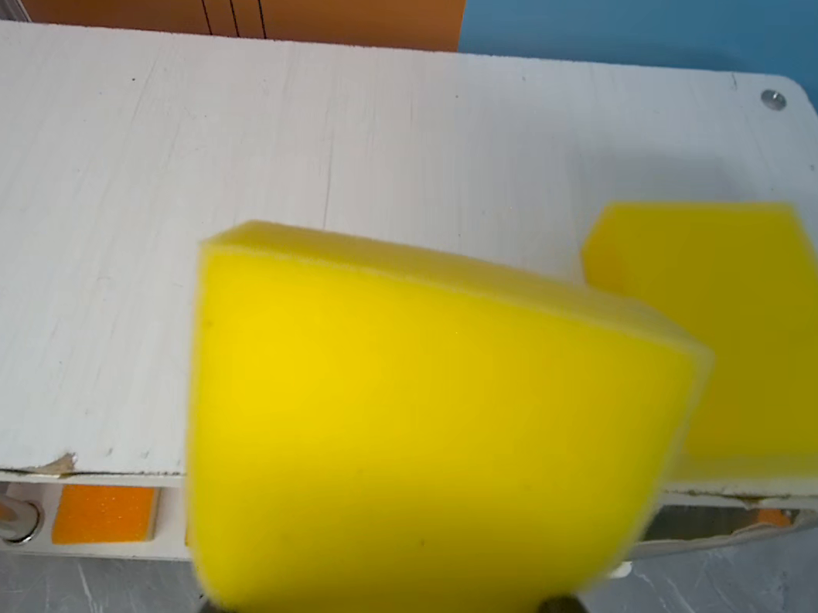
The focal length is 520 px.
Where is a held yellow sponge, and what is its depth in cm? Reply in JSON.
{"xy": [423, 413], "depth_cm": 7.1}
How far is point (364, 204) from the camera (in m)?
0.213
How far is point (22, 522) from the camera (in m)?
0.382
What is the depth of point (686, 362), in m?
0.072
